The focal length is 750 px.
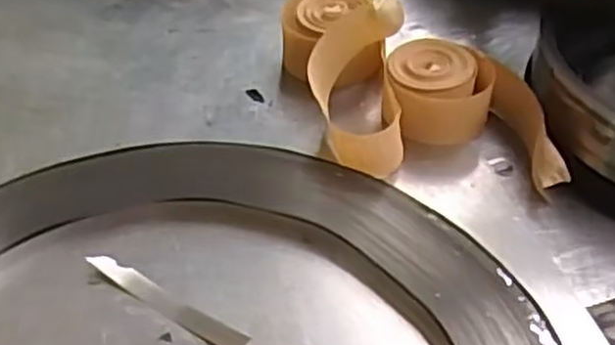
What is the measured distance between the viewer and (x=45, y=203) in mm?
350

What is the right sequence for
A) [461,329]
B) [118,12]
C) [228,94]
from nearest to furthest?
[461,329] → [228,94] → [118,12]

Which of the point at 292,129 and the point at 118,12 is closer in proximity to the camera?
the point at 292,129

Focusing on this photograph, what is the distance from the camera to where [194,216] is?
0.35 m

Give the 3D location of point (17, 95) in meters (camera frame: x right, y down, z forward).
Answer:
(-0.165, -0.044, 0.422)

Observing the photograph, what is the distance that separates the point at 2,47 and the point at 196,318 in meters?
0.25

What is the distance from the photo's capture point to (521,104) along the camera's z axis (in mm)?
370

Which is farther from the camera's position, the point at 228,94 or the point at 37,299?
the point at 228,94

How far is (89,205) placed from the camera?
353 mm

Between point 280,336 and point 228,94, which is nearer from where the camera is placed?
point 280,336

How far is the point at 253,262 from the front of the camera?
0.33 metres

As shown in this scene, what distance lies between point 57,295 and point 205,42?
0.19 m

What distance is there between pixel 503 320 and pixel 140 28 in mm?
289

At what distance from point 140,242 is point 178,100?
0.349 feet

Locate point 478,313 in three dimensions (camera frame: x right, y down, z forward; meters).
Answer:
(0.068, 0.056, 0.302)

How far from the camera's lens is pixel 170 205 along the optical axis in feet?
1.16

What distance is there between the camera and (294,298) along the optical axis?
0.32 metres

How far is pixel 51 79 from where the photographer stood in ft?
1.41

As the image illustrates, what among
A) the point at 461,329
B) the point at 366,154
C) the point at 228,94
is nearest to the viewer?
the point at 461,329

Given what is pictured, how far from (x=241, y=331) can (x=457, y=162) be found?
14.2 cm

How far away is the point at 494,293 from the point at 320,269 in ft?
0.24

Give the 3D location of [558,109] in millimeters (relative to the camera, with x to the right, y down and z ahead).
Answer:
(122, -31, 367)

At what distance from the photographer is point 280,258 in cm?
33.4
